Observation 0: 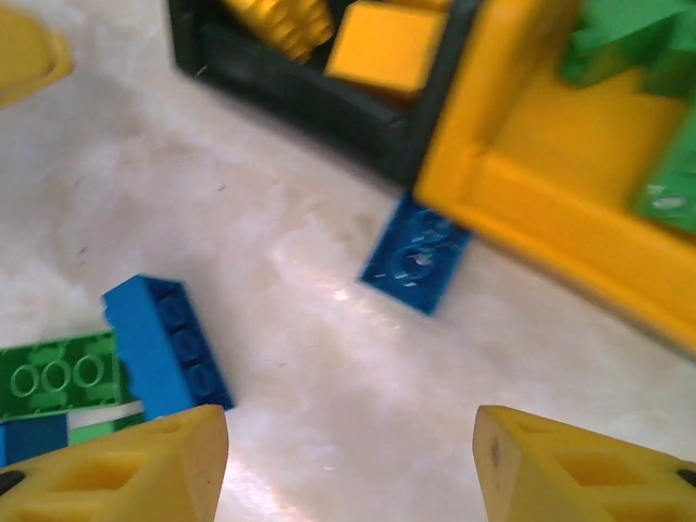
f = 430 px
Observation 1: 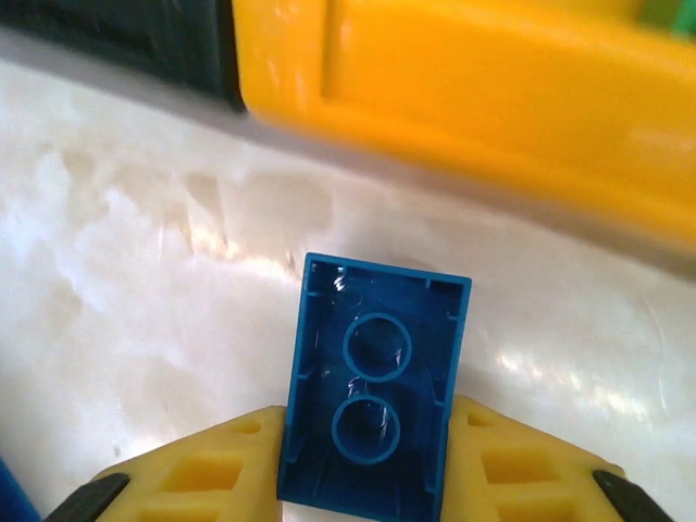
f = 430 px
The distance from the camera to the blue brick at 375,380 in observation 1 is 8.1 cm.
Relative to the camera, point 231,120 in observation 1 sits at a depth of 11.1 cm.
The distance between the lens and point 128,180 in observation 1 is 11.4 cm.
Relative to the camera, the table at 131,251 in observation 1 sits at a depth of 11.3 cm.
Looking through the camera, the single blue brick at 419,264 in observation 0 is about 16.2 cm away.
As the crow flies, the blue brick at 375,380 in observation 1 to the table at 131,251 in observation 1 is 7.5 cm.
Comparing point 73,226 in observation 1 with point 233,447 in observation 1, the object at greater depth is point 73,226 in observation 1.
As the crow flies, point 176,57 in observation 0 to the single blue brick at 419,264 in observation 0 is 13.3 cm.
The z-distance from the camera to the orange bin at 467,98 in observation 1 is 6.5 cm.
